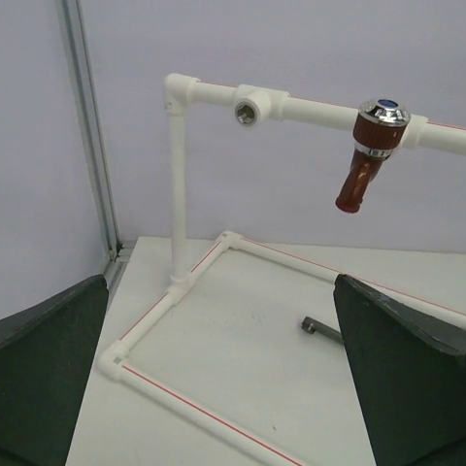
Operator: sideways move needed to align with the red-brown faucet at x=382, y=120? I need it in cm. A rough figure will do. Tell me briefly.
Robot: Maybe 12cm to the right.
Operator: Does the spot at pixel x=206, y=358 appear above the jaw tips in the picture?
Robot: No.
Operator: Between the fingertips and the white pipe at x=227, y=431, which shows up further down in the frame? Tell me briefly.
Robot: The white pipe at x=227, y=431 is further down in the frame.
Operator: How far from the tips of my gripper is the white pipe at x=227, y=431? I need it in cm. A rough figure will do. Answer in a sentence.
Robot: It measures 44cm.
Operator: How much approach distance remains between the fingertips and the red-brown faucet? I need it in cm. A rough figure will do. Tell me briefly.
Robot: Around 17cm to go.
